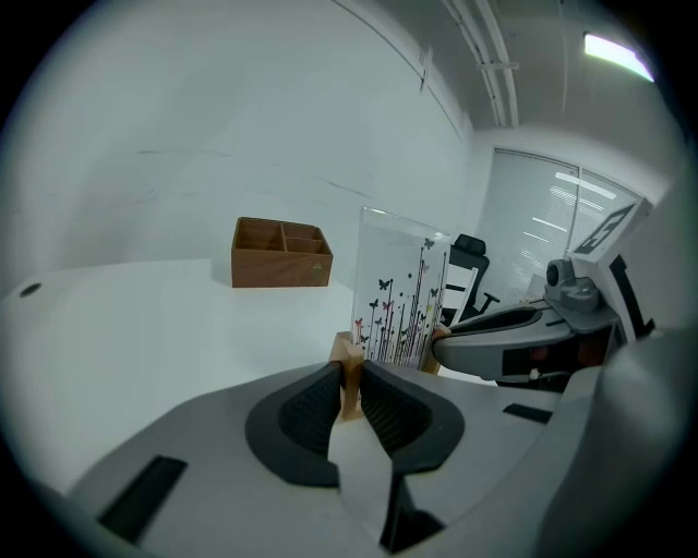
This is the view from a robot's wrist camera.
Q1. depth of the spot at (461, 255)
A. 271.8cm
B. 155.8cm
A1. B

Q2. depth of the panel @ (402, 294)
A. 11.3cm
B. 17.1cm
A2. A

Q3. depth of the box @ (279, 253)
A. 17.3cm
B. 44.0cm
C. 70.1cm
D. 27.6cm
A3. D

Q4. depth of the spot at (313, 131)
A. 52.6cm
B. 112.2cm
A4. A

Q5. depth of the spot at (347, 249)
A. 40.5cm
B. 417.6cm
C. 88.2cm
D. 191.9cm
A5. C

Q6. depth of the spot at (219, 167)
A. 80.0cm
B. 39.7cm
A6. B

